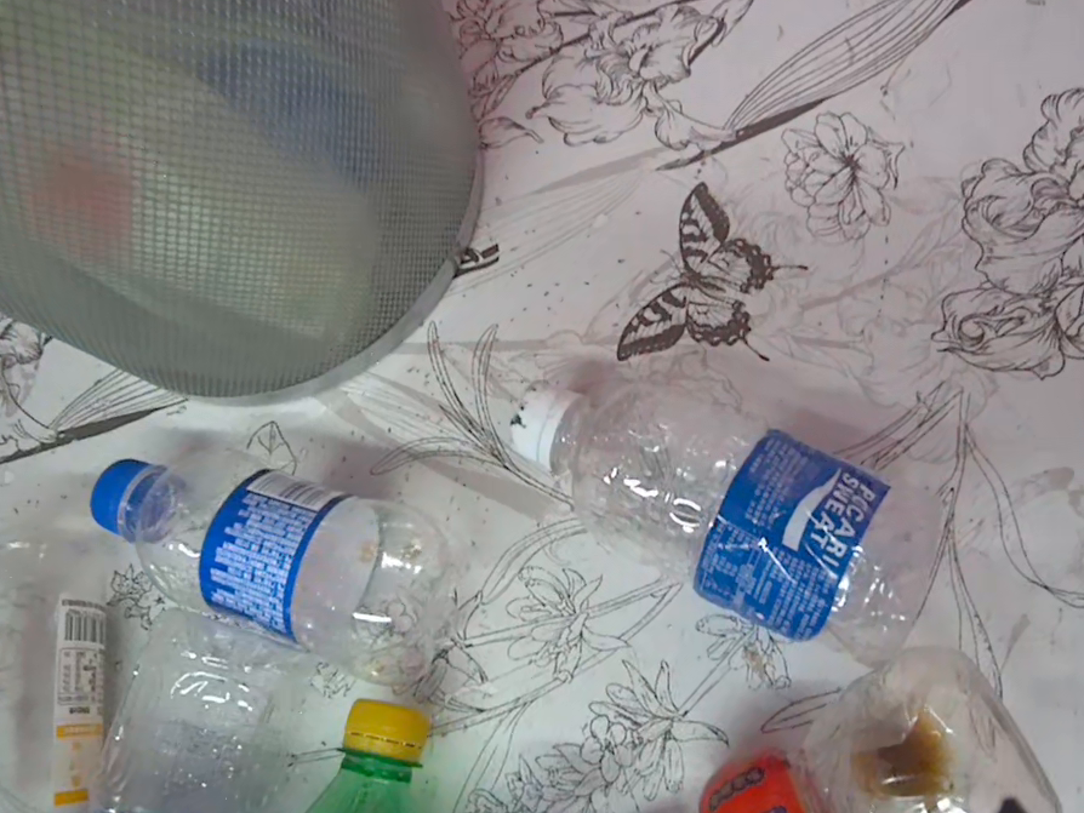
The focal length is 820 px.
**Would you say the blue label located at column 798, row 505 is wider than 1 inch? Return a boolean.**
true

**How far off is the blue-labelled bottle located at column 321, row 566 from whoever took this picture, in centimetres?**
approximately 29.9 centimetres

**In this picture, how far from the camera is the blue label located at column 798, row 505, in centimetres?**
approximately 27.9 centimetres

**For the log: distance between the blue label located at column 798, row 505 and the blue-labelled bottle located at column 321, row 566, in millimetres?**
approximately 172 millimetres

